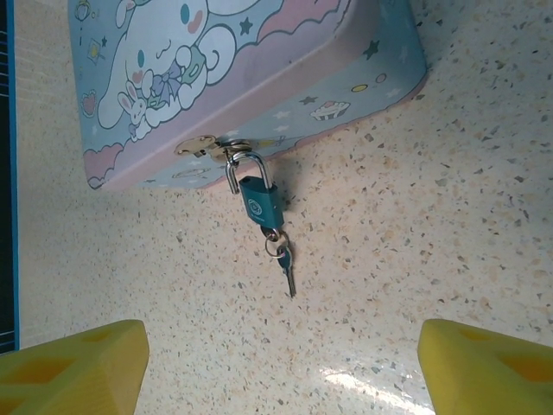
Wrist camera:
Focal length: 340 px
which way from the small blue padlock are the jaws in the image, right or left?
right
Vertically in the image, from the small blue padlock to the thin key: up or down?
down
